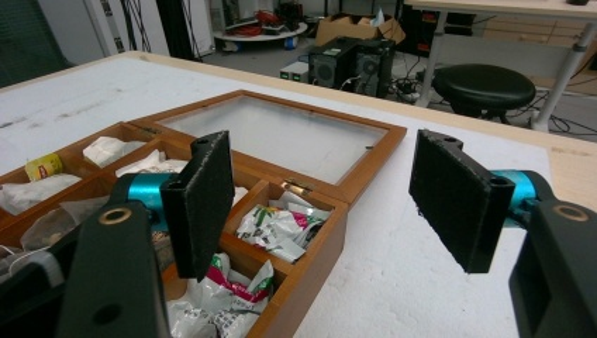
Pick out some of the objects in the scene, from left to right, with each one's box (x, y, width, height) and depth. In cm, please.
wooden compartment box: [0, 90, 406, 247], 33.8 cm
white desk: [0, 52, 597, 286], 22.6 cm
white snack packet: [1, 173, 79, 41], 22.4 cm
clear plastic bag: [21, 197, 87, 54], 21.3 cm
yellow can: [25, 154, 37, 28], 26.0 cm
white snack packet: [83, 137, 62, 31], 29.6 cm
white snack packet: [115, 149, 72, 28], 27.8 cm
white snack packet: [237, 206, 66, 45], 19.5 cm
cardboard box: [315, 14, 91, 32], 242.5 cm
black round stool: [432, 65, 103, 59], 95.0 cm

